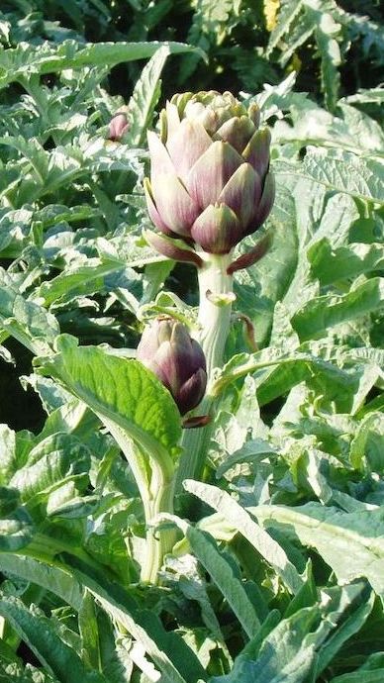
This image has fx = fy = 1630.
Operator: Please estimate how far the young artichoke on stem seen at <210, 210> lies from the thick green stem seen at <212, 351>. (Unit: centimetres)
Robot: 10.3cm
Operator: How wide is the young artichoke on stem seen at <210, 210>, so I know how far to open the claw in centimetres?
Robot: Looks like 8.5cm.
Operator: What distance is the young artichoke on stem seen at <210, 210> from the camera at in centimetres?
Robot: Approximately 111.7cm.
